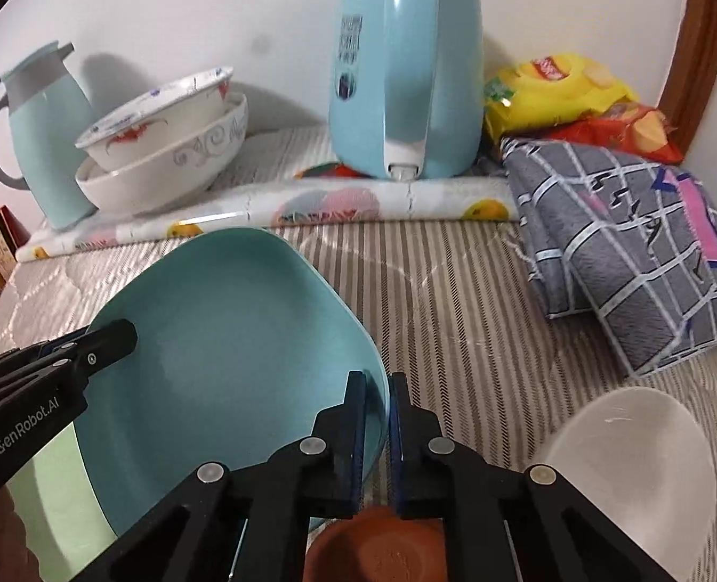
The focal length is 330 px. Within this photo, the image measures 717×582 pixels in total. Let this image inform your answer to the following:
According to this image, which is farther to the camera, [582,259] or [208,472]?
[582,259]

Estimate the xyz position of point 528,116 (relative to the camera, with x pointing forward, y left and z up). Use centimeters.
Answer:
(25.6, -16.2, 17.2)

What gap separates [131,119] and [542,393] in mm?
485

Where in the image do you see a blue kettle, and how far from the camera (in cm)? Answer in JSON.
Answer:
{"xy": [407, 63], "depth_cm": 14.9}

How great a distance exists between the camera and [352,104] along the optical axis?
0.235 metres

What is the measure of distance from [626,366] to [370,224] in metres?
0.208

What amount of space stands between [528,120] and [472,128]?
71 millimetres

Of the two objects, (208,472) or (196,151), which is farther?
(196,151)

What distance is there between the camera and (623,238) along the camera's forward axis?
16.9 centimetres

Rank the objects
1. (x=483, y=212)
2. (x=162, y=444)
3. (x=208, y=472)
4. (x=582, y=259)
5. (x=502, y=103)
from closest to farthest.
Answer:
(x=208, y=472), (x=162, y=444), (x=582, y=259), (x=483, y=212), (x=502, y=103)

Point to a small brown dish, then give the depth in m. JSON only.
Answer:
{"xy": [375, 569], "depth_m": 0.114}

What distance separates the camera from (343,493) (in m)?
0.064

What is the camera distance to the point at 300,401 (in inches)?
5.76

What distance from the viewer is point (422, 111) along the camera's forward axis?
0.181 meters

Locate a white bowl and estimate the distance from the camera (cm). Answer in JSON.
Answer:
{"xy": [631, 462], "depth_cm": 11.8}

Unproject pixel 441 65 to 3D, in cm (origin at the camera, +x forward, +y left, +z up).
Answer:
(19.2, -5.7, 16.5)

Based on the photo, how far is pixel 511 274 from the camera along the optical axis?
0.221 meters

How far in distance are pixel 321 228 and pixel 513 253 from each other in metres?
0.152

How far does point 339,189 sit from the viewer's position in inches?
9.42

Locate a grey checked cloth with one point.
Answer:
[631, 250]

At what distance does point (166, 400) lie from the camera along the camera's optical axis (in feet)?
0.485
